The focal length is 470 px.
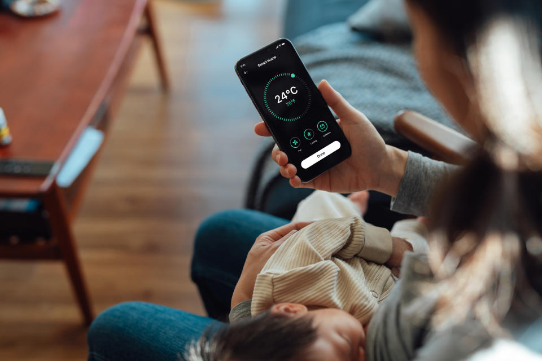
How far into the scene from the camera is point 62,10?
149 cm

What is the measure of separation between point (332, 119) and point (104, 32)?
3.13ft

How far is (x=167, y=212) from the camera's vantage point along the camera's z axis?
1541 mm

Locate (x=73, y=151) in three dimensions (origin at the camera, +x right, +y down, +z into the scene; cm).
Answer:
(-52, -8, 125)

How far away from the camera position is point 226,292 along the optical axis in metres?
0.86

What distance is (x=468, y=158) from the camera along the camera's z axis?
0.44 meters

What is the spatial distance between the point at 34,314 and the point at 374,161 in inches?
42.3

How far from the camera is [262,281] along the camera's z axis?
60 centimetres

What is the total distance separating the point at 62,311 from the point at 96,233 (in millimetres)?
261

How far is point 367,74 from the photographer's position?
112 cm

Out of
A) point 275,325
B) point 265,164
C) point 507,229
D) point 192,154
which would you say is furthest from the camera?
point 192,154

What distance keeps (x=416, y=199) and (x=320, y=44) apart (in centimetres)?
65

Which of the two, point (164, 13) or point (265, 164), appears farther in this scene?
point (164, 13)

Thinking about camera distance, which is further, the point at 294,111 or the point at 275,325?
the point at 294,111

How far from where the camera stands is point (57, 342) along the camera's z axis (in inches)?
49.4

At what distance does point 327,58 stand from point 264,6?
50.9 inches

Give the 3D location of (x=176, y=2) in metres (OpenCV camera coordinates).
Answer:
(-0.48, -0.90, 2.37)

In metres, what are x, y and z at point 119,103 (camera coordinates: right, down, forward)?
(-0.48, -0.24, 1.49)

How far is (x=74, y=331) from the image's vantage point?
127 cm

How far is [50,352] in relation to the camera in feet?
4.07

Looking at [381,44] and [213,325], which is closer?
[213,325]

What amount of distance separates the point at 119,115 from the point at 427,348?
161 cm

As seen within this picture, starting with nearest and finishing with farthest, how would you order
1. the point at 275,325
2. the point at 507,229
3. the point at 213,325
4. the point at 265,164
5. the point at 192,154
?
the point at 507,229, the point at 275,325, the point at 213,325, the point at 265,164, the point at 192,154
